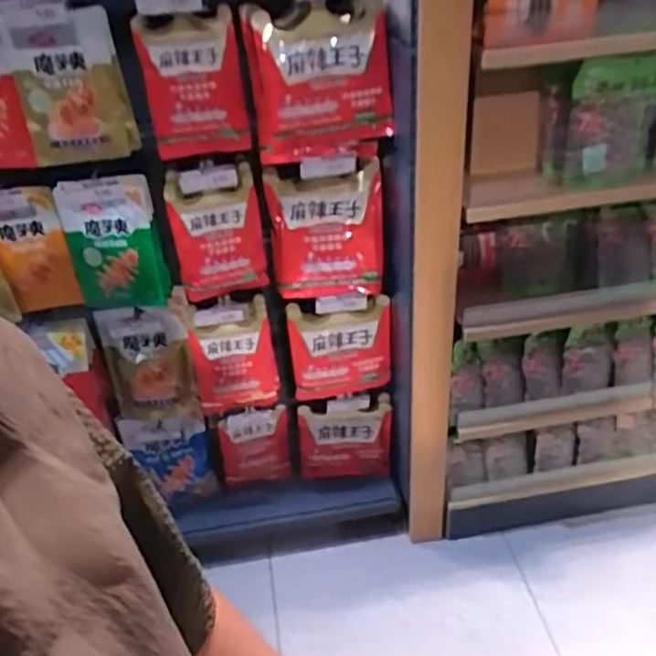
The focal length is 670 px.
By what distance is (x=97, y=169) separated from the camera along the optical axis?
4.437ft

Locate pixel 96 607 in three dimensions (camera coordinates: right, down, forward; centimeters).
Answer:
(-9.2, 11.1, 26.6)

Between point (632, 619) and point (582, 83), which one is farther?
point (632, 619)

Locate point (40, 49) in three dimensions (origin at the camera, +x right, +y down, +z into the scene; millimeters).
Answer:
(-522, -506, 1214)

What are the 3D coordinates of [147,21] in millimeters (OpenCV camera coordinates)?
(-337, -573, 1248)

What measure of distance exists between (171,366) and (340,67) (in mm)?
766

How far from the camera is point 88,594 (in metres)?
0.27

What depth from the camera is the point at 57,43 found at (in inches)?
47.81

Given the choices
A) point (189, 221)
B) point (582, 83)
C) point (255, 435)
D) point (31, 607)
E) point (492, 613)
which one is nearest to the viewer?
point (31, 607)

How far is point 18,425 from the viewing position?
0.26 metres

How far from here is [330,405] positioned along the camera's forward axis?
1682 mm

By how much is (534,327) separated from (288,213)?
60.3cm

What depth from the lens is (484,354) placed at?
1531mm

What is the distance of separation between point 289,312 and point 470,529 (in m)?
0.81

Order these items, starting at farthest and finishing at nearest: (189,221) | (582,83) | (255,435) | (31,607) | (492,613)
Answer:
(255,435) > (492,613) > (189,221) > (582,83) > (31,607)

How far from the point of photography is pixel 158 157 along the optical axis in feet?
4.53

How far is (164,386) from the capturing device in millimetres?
1613

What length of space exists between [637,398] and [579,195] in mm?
558

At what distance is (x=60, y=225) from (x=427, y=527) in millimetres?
1183

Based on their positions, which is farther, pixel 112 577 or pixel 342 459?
pixel 342 459

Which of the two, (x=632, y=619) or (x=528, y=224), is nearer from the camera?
(x=528, y=224)

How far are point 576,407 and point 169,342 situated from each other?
0.99 m

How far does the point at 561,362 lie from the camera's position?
1.59 metres
